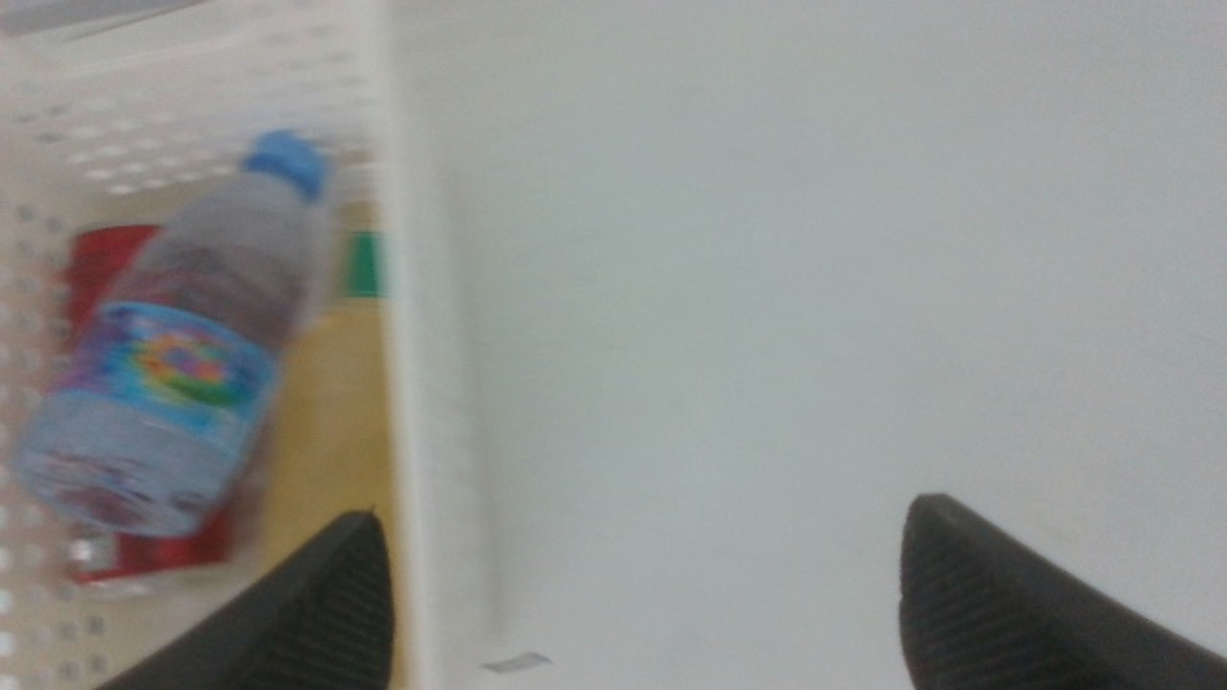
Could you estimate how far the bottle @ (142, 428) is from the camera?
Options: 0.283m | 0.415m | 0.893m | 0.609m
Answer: 0.283m
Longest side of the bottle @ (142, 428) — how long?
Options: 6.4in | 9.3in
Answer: 6.4in
